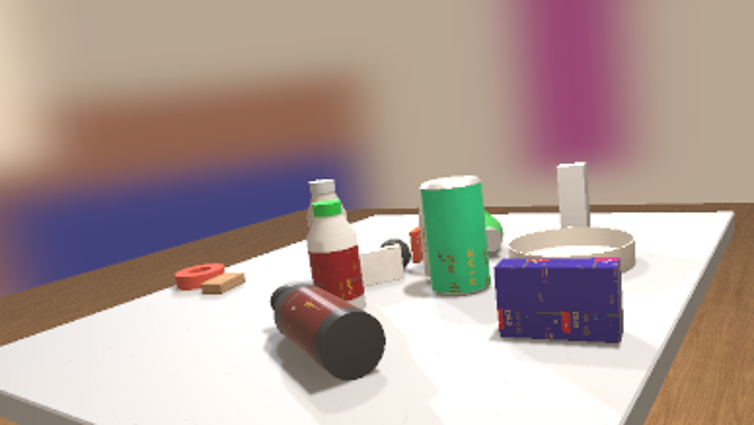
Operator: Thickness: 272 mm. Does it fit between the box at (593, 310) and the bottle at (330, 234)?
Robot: no
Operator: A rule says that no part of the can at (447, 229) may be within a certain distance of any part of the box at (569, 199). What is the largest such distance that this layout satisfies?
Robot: roughly 169 mm
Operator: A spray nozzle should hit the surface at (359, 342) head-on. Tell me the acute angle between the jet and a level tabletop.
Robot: roughly 0°
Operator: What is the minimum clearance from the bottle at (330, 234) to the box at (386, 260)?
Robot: roughly 46 mm
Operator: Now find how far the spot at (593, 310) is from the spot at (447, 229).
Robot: roughly 192 mm
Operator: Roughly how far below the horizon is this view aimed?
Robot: roughly 9°
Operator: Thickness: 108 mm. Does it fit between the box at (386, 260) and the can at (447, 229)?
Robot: no
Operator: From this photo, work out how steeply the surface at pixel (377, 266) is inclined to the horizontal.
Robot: roughly 90°
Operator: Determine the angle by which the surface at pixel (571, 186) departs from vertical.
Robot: roughly 0°
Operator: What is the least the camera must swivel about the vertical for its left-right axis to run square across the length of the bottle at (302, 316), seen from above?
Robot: roughly 26°
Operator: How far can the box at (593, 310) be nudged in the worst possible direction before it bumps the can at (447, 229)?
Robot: roughly 98 mm
